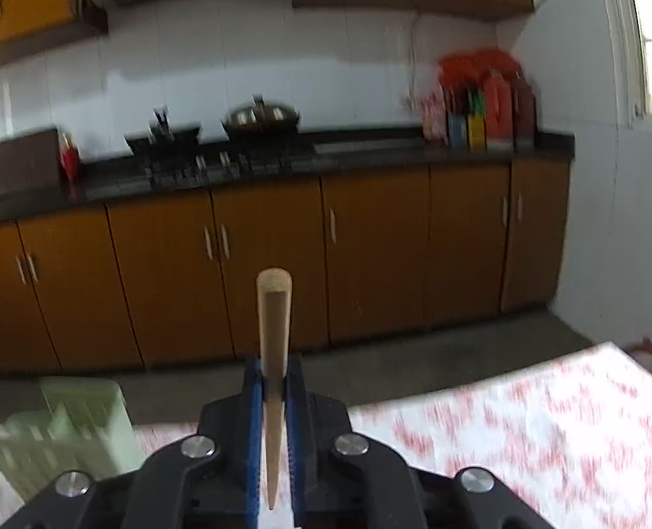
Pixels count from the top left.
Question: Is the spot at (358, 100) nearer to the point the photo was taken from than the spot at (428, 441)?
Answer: no

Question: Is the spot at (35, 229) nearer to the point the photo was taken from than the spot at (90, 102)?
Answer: yes

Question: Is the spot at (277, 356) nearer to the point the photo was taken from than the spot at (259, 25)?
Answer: yes

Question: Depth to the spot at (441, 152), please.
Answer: I'd say 1.58 metres.

